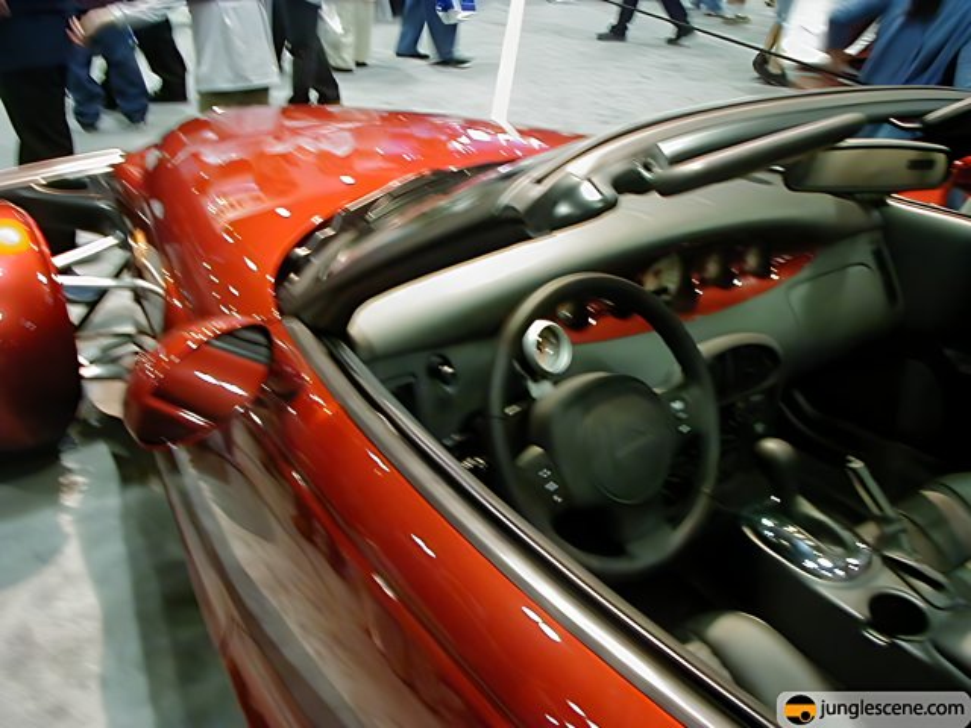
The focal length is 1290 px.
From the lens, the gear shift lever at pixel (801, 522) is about 1.8 m away.
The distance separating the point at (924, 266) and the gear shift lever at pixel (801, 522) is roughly 0.6 m.
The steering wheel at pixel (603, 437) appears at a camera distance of 1.6 m.
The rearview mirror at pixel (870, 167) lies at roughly 1.8 m from the camera.
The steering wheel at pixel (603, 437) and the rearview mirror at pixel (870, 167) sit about 0.6 m from each other.
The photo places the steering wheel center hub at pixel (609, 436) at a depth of 1.6 m.
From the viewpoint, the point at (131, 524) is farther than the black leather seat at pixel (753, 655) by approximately 0.8 m.
